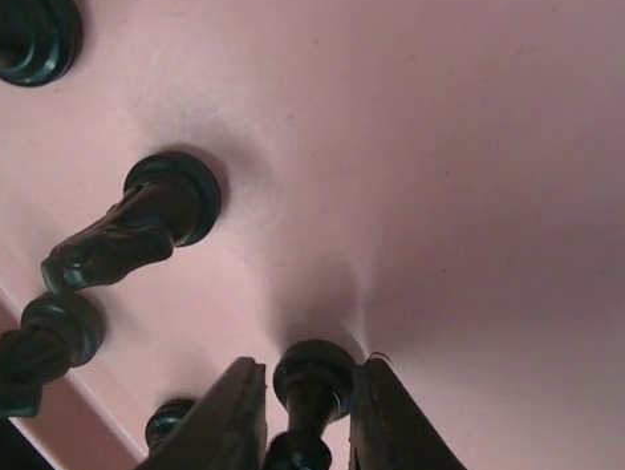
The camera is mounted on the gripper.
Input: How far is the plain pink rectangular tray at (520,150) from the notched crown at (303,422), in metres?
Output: ~0.058 metres.
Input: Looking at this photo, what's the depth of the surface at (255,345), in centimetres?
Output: ~10.8 centimetres.
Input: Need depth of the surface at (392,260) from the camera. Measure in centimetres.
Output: ~9.4 centimetres.
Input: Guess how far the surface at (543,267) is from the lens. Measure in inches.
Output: ~3.5 inches.
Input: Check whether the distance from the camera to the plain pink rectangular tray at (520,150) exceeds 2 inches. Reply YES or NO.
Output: YES.
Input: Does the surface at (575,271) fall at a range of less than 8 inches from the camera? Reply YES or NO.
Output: YES.
